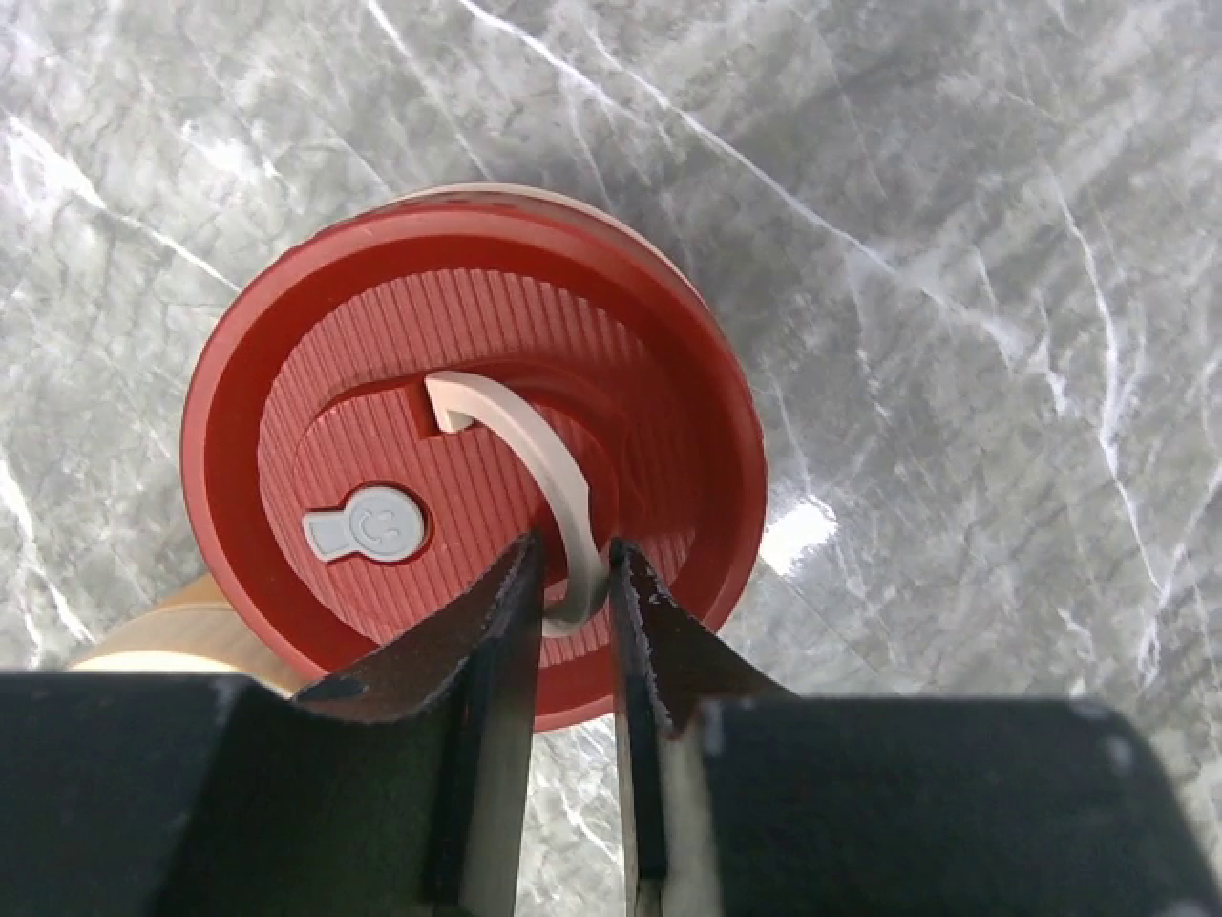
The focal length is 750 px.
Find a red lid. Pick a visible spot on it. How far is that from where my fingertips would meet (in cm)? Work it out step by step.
Where the fingertips would meet: at (578, 552), depth ≈ 14.9 cm
Red lid: at (524, 287), depth ≈ 14.0 cm
Forward = object depth − fingertip depth = 14.0 − 14.9 = -0.9 cm
Right of the fingertips ≈ -1.0 cm
Down from the fingertips ≈ -5.1 cm
Distance = √(forward² + right² + down²) = √((-0.9)² + (-1.0)² + (-5.1)²) = 5.3 cm
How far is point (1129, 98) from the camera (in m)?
0.178
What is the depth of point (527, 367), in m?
0.145
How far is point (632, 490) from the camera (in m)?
0.154
